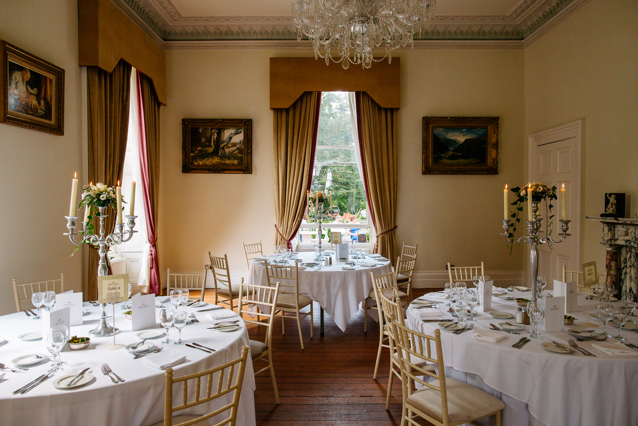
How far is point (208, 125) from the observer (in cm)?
666

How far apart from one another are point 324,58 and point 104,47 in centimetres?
349

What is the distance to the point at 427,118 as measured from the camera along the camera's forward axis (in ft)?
21.8

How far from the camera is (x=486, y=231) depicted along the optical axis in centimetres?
680

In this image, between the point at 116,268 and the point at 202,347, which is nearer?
the point at 202,347

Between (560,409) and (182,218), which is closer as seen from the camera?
(560,409)

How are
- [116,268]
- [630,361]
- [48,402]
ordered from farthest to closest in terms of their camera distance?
[116,268] > [630,361] > [48,402]

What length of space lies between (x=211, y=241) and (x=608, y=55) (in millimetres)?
6646

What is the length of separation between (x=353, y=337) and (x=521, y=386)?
100 inches

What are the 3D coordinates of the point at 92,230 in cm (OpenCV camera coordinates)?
(-152, 12, 244)

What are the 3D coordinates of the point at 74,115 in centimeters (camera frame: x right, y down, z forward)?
(-294, -116, 436)

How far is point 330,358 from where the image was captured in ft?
12.8

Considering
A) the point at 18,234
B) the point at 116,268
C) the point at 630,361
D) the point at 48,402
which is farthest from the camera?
the point at 116,268

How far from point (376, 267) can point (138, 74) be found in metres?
4.86

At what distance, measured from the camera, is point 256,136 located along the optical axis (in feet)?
22.1

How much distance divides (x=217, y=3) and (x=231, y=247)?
13.6 ft

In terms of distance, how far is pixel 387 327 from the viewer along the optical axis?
2.80 meters

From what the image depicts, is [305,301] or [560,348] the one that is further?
[305,301]

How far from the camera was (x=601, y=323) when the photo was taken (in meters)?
2.55

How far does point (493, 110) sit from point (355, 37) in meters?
4.18

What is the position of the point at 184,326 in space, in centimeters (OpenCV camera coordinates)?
(-92, 78, 248)

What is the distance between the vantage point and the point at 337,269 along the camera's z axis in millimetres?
4523

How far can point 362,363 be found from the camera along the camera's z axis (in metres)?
3.78
